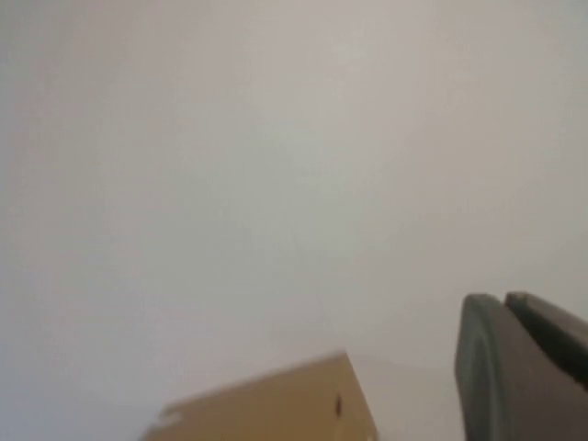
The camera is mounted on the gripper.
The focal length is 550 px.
the surface at (318, 231) depth - 62.7cm
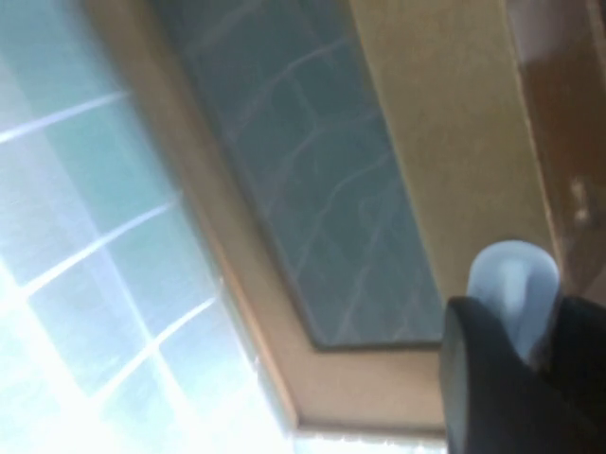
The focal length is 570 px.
the surface at (146, 430) depth - 22.9cm
